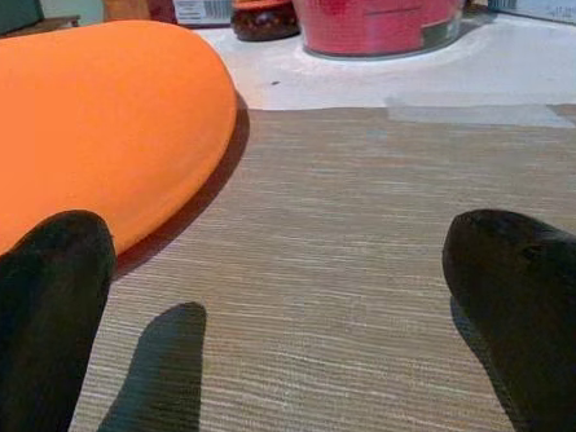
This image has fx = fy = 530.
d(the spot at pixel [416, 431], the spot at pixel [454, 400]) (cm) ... 1.0
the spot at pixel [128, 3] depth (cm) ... 48.4
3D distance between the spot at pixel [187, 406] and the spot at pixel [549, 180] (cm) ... 12.9
